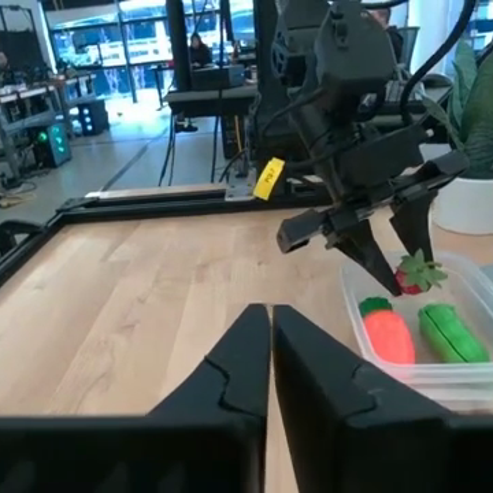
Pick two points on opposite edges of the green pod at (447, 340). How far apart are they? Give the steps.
True span ≈ 3.0 cm
Edge pixels: (435, 350), (465, 326)
Apparent span = √((465 - 435)² + (350 - 326)²) = 38 px
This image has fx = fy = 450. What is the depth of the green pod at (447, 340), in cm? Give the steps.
Distance = focal length × true span / apparent span = 450 × 3.0 / 38 = 35.5 cm
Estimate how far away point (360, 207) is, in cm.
38.6
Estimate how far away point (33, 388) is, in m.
0.39
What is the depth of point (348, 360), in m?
0.07
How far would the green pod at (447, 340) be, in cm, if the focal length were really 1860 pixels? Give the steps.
Distance = focal length × true span / apparent span = 1860 × 3.0 / 38 = 146.8 cm
